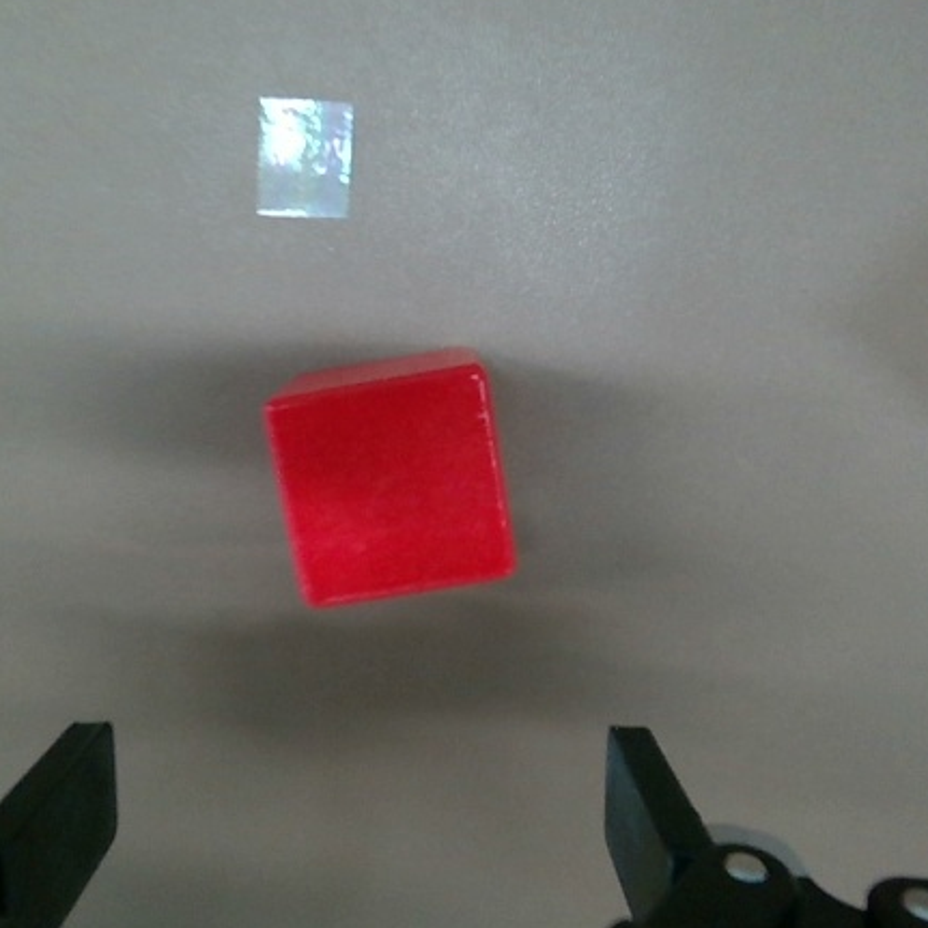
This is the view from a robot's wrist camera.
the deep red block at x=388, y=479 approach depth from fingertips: 23 mm
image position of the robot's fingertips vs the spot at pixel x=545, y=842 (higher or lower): higher
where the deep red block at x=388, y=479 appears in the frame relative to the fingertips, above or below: above
